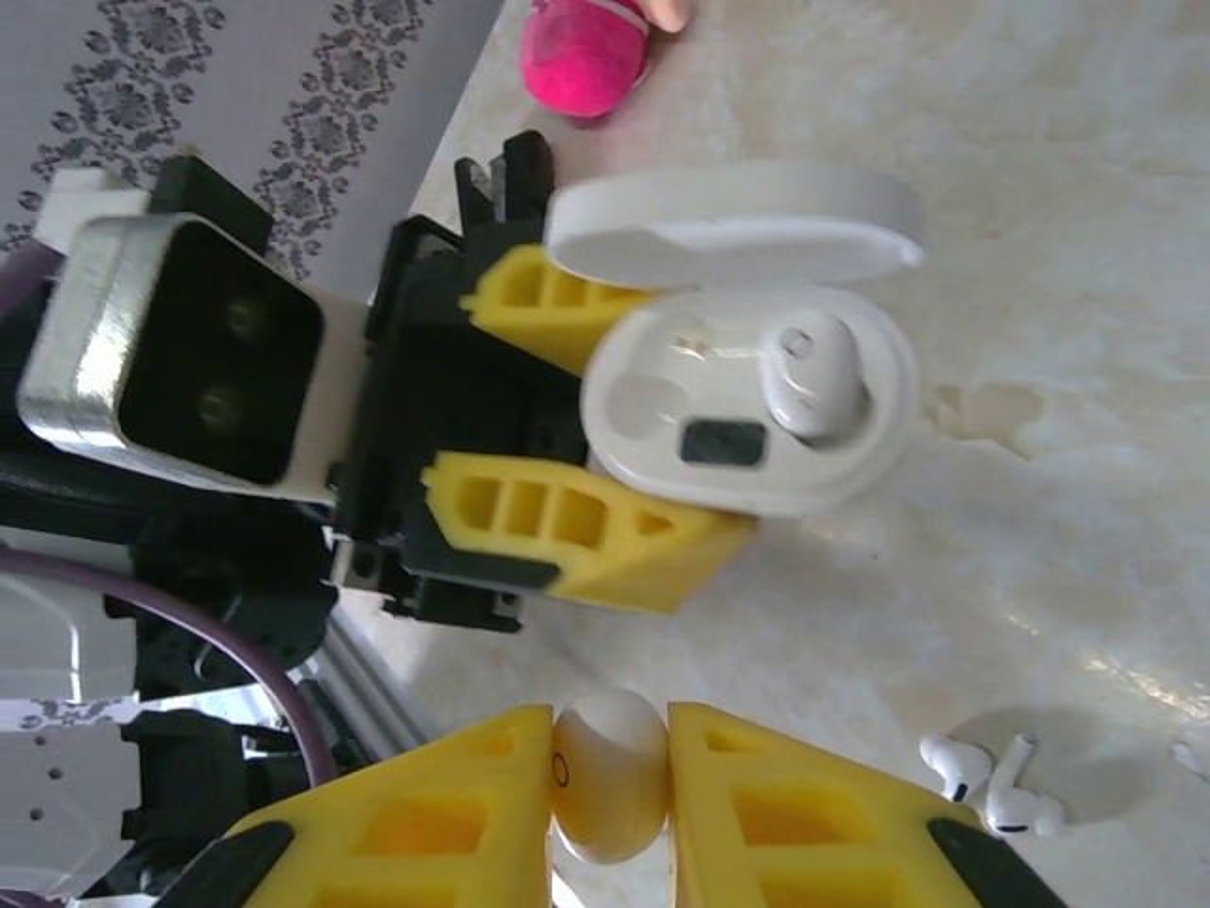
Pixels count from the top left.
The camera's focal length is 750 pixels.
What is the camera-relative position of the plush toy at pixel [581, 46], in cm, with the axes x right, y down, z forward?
(-1.4, -24.7, 43.8)

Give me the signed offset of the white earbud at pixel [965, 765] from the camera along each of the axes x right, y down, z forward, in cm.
(12.3, 10.3, 25.2)

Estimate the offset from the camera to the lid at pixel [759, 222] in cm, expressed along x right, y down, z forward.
(2.0, -3.2, 9.9)

